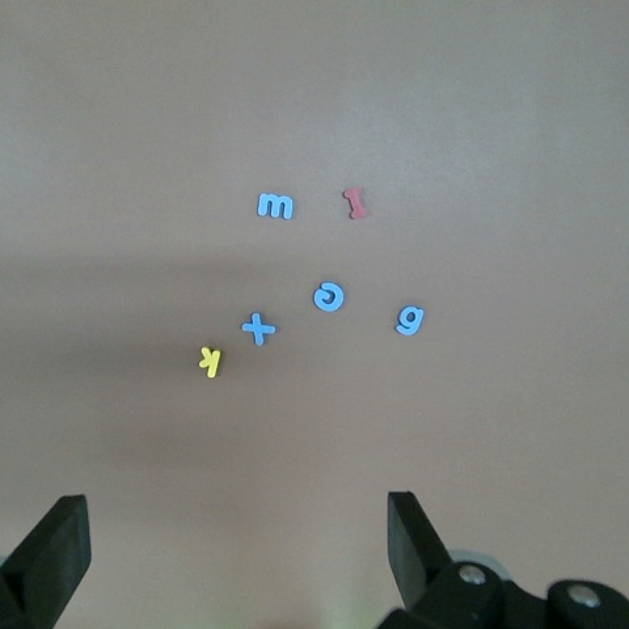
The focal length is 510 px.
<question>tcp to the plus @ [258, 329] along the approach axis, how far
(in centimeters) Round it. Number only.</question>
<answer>42</answer>
